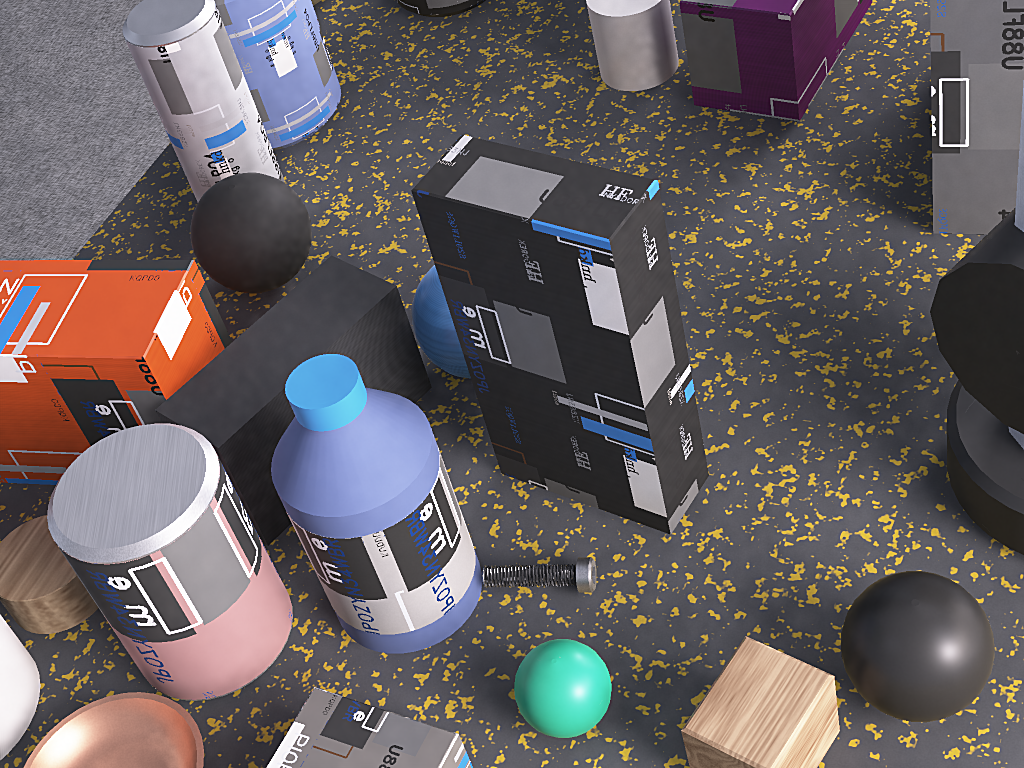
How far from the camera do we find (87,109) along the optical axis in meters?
2.616

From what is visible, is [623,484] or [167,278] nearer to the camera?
[623,484]

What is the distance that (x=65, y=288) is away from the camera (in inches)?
30.07

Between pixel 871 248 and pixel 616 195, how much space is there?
256mm

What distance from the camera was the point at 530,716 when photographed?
2.069 feet

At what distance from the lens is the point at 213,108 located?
87.5 centimetres

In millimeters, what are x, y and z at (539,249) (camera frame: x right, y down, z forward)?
(11, -52, 611)

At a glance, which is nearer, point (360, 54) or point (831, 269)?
point (831, 269)

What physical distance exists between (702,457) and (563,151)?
271mm

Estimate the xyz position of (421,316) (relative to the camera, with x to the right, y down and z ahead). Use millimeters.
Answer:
(-44, -33, 771)

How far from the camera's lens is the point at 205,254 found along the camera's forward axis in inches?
33.43

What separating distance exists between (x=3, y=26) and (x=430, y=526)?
2494mm

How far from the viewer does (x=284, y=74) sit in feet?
3.085

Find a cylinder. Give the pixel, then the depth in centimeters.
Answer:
(40, 581), 73.1 centimeters

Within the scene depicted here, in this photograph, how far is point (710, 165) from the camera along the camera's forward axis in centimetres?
88.4

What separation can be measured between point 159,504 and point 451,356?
0.186m

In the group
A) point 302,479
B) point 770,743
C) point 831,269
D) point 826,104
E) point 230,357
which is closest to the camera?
point 770,743

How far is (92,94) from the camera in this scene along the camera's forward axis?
2645 millimetres
